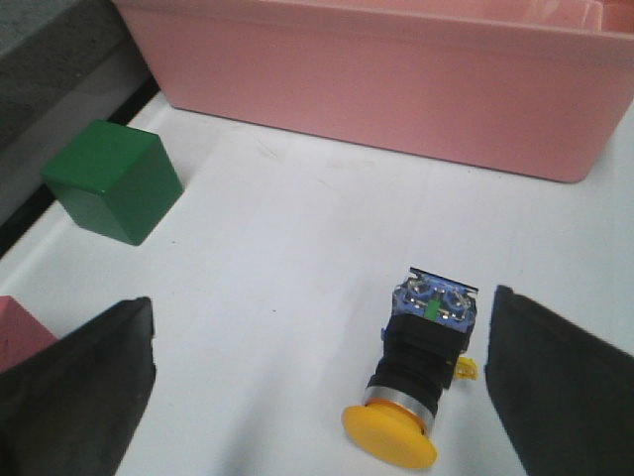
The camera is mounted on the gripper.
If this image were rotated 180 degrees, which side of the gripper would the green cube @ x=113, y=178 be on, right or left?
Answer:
Right.
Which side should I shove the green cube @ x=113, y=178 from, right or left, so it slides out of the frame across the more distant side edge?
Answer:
Left.
